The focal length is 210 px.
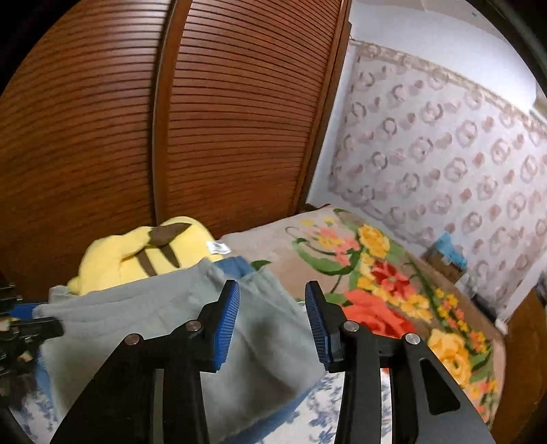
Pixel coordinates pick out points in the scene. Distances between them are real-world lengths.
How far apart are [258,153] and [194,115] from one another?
1.137ft

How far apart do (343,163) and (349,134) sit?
11.48 inches

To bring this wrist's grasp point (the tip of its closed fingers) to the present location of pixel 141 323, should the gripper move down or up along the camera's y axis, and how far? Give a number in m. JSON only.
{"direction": "down", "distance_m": 0.038}

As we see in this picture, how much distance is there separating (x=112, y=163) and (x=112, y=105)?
7.43 inches

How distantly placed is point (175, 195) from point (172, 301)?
0.63 meters

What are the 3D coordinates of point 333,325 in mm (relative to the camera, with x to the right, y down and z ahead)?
(24, 35, 76)

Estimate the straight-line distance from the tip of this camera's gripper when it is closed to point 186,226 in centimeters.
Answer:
43.1

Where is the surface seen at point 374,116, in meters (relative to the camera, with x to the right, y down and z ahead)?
(0.897, -1.026, 1.477)

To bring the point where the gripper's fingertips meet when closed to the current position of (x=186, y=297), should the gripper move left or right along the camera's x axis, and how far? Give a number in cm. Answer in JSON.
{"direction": "left", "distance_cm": 7.5}

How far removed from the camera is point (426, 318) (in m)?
0.65

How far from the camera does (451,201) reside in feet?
3.92

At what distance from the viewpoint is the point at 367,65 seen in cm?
130.7

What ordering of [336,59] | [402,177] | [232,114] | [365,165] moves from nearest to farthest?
[232,114], [336,59], [402,177], [365,165]

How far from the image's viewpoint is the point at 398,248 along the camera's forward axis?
100.5 centimetres

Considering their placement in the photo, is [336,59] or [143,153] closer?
[143,153]

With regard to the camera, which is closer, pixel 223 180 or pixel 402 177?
pixel 223 180

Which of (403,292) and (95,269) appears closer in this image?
(95,269)

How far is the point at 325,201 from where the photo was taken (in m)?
2.15

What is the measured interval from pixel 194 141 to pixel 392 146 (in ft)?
5.15

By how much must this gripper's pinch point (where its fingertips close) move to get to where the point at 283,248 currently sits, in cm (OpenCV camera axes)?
(4.8, 1.5, 67.8)

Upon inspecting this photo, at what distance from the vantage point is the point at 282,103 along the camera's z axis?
2.558ft

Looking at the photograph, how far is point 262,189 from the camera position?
100.6 cm

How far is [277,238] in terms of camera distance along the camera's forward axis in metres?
0.84

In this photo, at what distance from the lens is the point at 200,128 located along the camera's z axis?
628 millimetres

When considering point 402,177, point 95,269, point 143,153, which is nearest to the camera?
point 95,269

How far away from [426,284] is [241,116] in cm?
110.2

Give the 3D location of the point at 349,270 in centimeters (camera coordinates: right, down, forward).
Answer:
(31.4, 14.0, 80.0)
